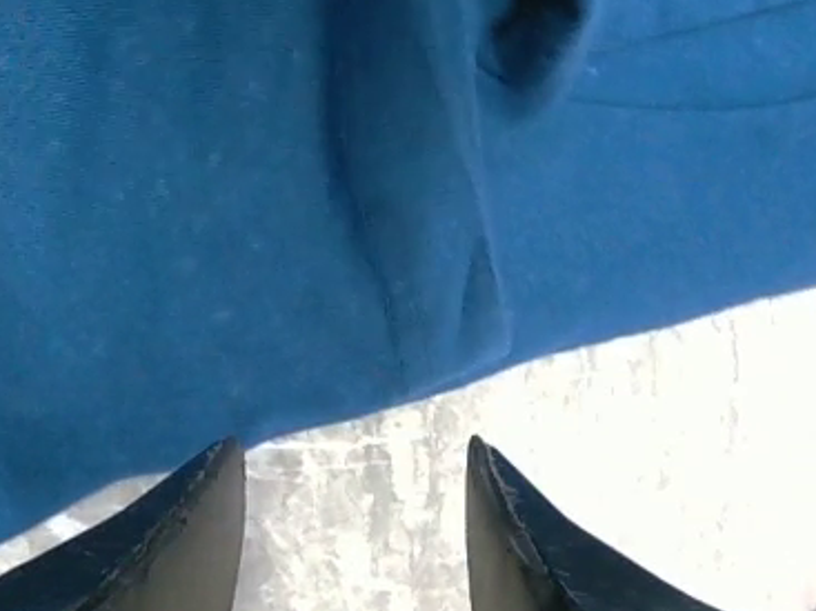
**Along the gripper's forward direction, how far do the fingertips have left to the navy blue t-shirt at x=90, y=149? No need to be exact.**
The approach depth from the fingertips to the navy blue t-shirt at x=90, y=149 is about 2 inches.

